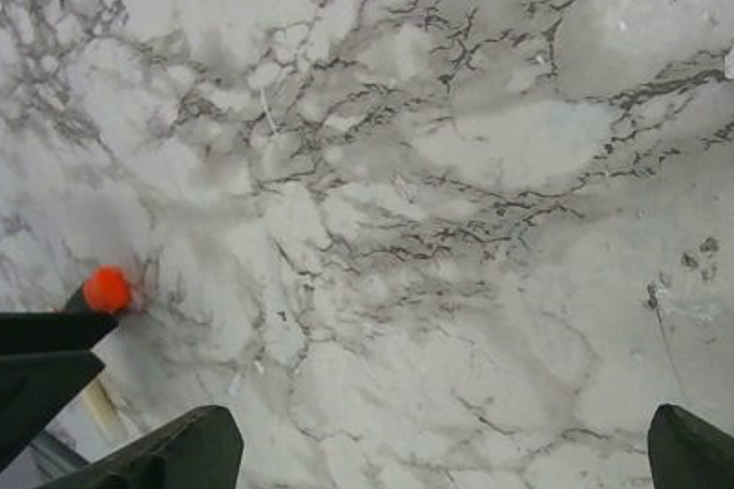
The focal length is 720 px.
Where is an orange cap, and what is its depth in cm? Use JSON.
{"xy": [106, 294], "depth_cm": 44.8}
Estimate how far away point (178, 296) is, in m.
0.41
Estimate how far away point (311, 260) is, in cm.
30.8
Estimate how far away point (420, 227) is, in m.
0.25
